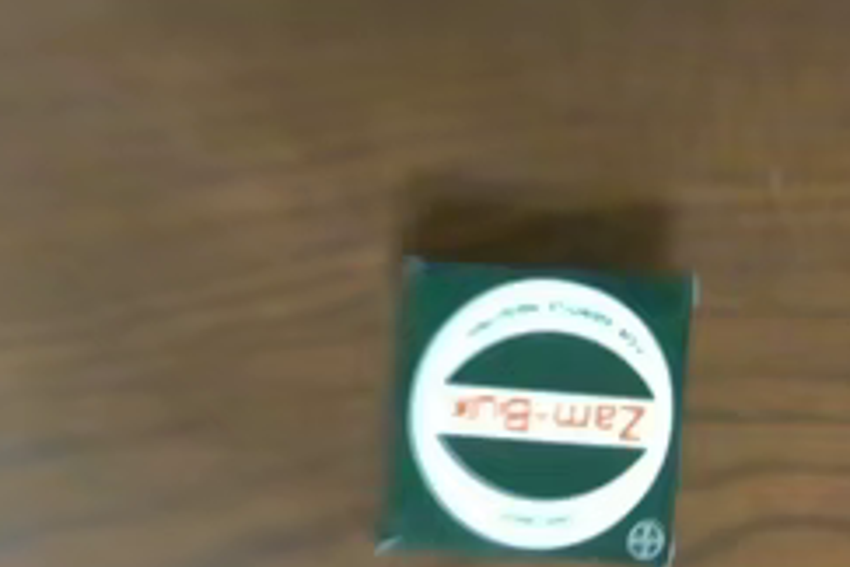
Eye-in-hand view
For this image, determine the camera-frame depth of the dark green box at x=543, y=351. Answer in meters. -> ~0.23m
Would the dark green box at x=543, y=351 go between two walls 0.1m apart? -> yes
